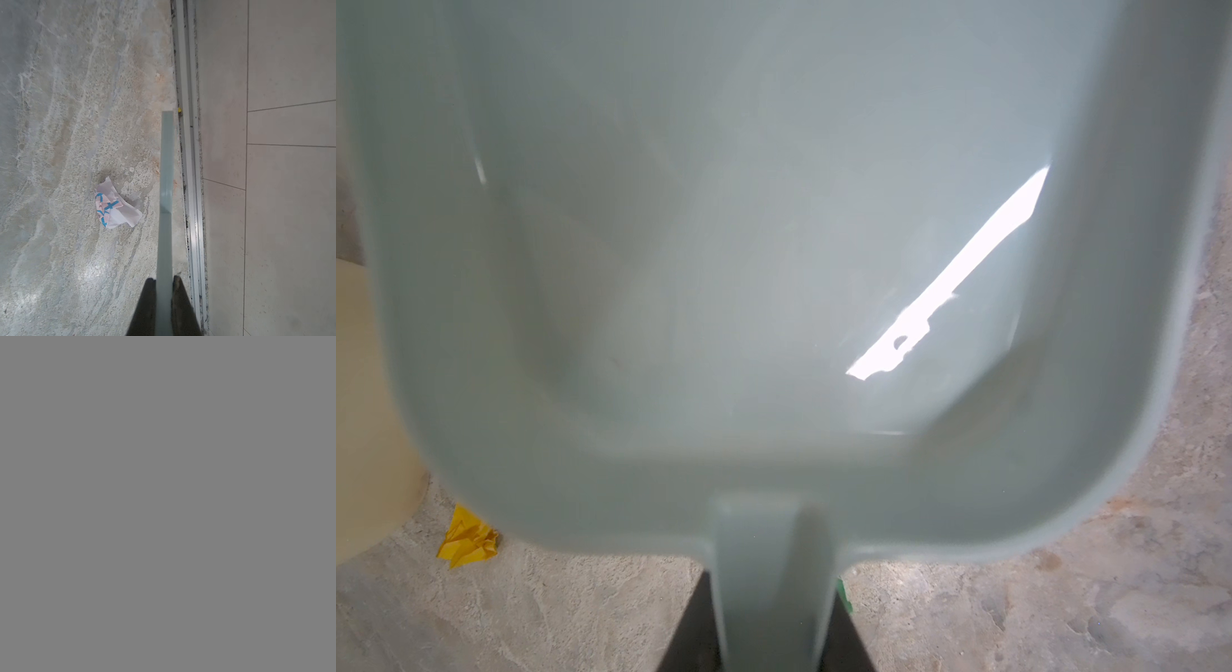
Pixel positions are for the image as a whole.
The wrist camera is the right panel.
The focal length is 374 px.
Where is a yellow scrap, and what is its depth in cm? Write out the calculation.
Location: (467, 544)
Opposite edges: (447, 531), (487, 560)
Span in pixels = sqrt((487 - 447)^2 + (560 - 531)^2) = 49 px
Real span: about 3.1 cm
Depth = focal length * real span / span in pixels = 374 * 3.1 / 49 = 23.7 cm
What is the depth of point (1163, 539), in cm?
19.1
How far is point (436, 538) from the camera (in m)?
0.27
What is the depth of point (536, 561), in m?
0.26
